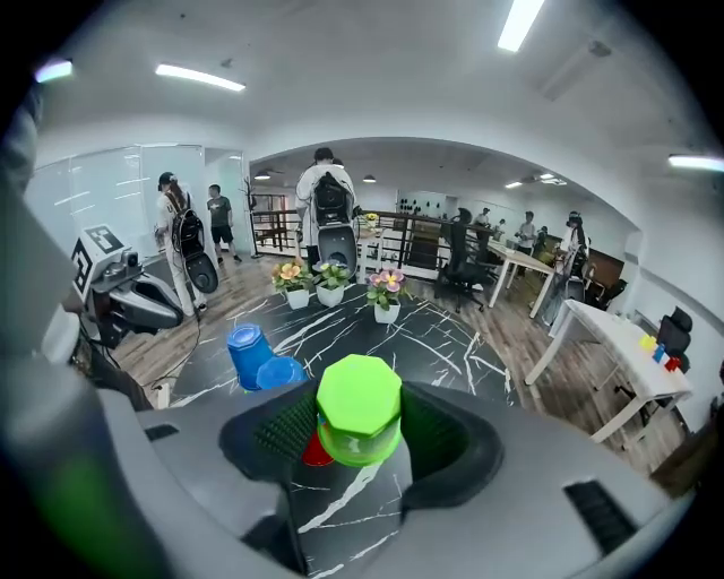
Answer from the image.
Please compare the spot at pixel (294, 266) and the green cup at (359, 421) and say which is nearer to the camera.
The green cup at (359, 421) is closer to the camera.
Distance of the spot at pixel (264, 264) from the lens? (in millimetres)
Maybe 3012 millimetres.
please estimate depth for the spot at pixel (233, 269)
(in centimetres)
It's roughly 277.1 centimetres from the lens.
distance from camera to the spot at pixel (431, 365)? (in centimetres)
Depth: 35.7 centimetres.
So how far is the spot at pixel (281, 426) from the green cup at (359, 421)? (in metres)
Approximately 0.039 metres.
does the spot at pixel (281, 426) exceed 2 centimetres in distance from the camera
Yes.
